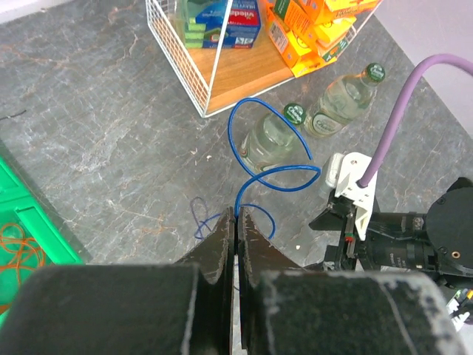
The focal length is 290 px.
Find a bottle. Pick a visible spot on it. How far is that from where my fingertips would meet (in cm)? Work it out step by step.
Where the fingertips would meet: at (236, 216), depth ≈ 14.9 cm
Bottle: at (345, 100), depth ≈ 40.8 cm
Ahead = object depth - fingertip depth = 40.8 - 14.9 = 25.9 cm
Right of the fingertips ≈ 15.0 cm
Down from the fingertips ≈ -13.0 cm
Straight-line distance = √(ahead² + right² + down²) = √(25.9² + 15.0² + (-13.0)²) = 32.6 cm
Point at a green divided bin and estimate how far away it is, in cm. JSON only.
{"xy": [20, 210], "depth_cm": 35.0}
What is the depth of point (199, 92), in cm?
47.6
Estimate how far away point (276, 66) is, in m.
0.527
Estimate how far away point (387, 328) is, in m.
0.030
